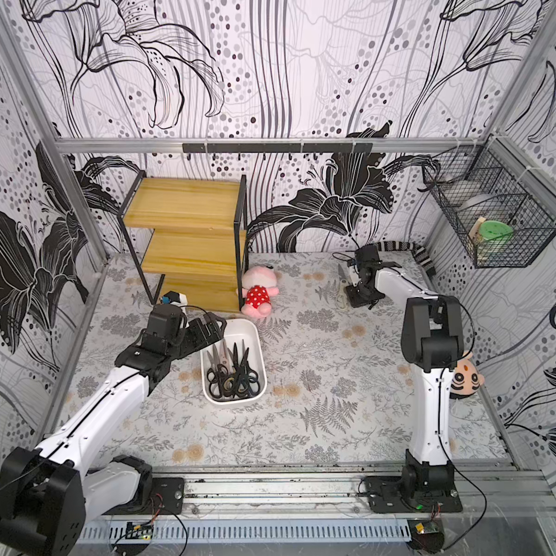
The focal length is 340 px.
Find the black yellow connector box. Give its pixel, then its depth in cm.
(426, 534), 72.2 cm
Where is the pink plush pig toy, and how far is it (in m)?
(259, 282), 1.072 m
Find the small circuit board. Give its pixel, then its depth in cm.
(145, 532), 73.9 cm
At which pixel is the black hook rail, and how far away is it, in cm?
(186, 147), 92.7 cm
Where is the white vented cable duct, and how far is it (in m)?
(107, 532), 0.717 m
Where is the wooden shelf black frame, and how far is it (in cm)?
(199, 226), 81.0 cm
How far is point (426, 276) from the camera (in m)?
1.192
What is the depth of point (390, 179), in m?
1.057
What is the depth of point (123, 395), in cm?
52.2
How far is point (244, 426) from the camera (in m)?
0.856
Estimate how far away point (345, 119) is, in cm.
91.3
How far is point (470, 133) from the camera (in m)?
0.939
